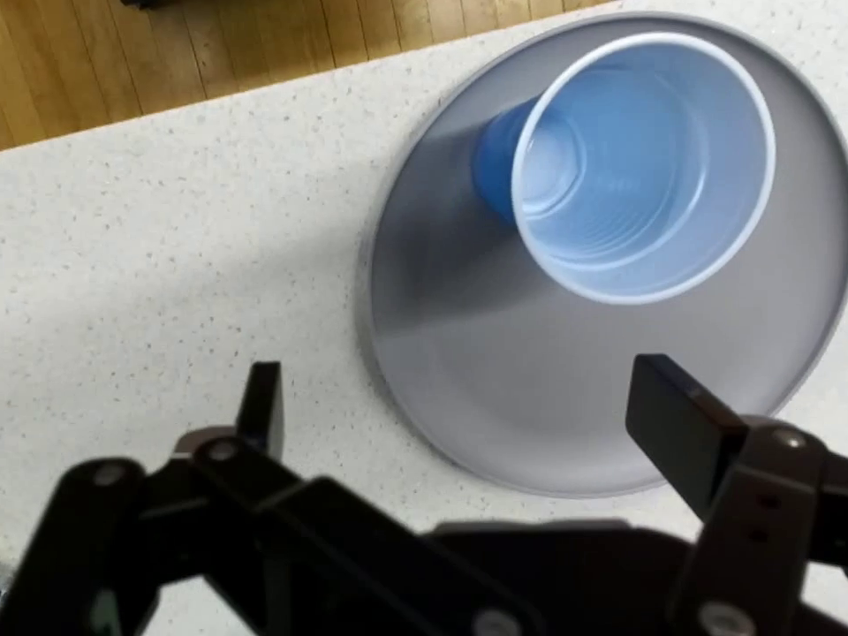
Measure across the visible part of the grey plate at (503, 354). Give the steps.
True size ~ 26.5 cm
Opposite edges: (387, 386), (829, 116)
Apparent size = sqrt((829 - 387)**2 + (386 - 116)**2) = 518 px
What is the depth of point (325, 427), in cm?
37.8
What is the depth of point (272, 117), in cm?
32.6
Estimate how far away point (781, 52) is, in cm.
33.0
